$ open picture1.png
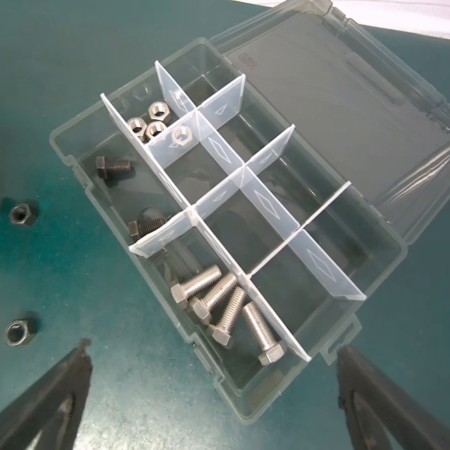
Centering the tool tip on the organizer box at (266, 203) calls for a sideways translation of 0.058 meters to the right.
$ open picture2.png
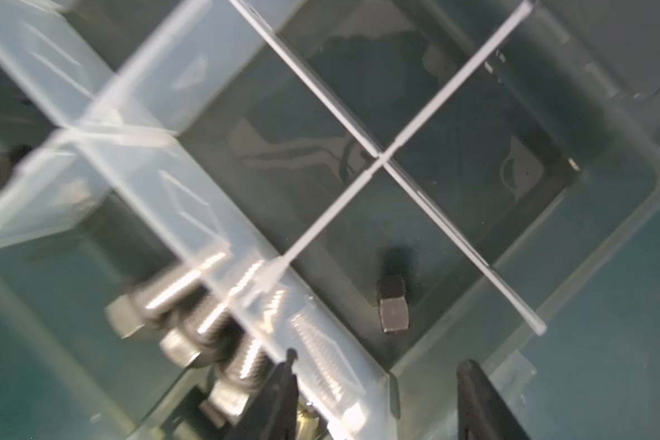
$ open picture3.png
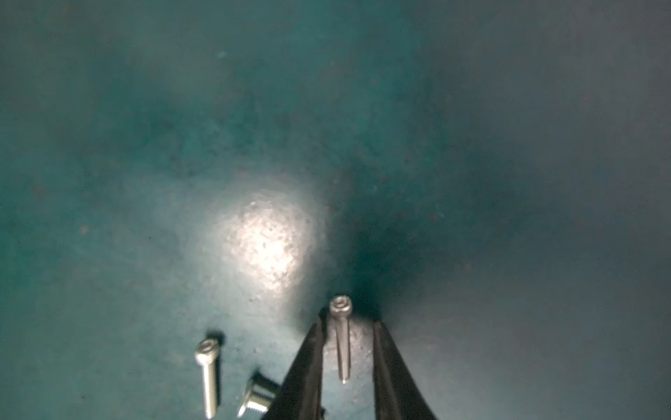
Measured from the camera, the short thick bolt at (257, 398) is 0.100 meters away.
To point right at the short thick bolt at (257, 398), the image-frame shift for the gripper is down.
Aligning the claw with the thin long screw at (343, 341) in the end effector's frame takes 0.001 meters to the right and 0.003 meters down.
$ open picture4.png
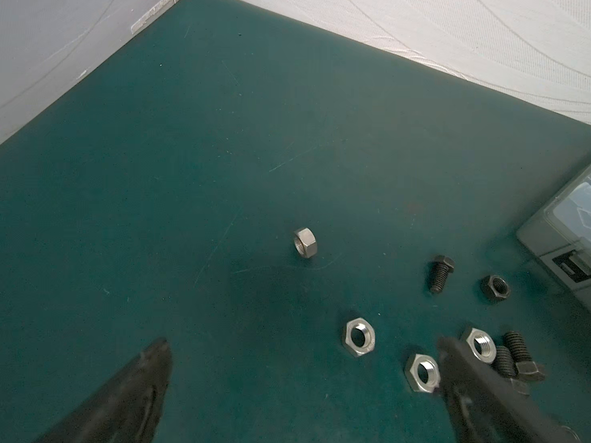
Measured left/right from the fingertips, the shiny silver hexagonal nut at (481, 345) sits 0.151 meters to the right.
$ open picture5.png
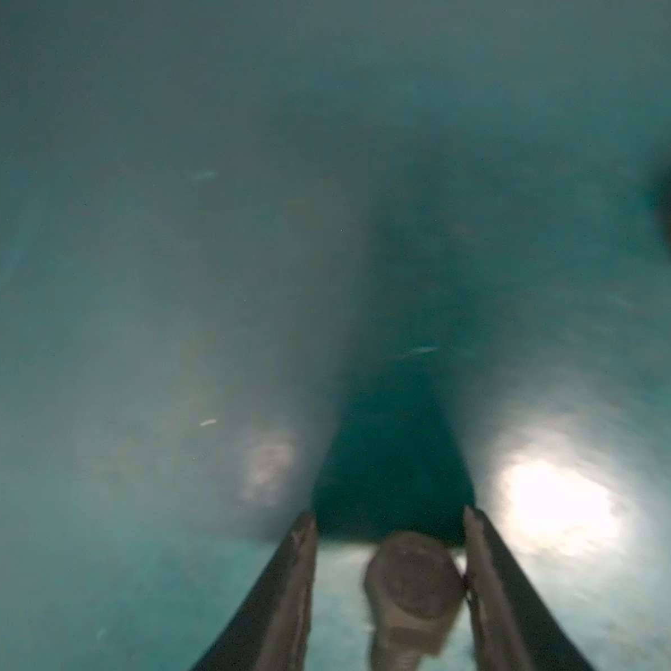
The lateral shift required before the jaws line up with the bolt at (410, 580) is 0.005 meters to the right.
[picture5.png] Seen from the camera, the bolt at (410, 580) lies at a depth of 0.088 meters.
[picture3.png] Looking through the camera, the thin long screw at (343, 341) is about 0.096 meters away.
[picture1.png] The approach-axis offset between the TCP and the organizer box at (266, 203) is 0.167 meters.
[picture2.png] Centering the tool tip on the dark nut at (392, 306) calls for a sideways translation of 0.011 meters to the right.
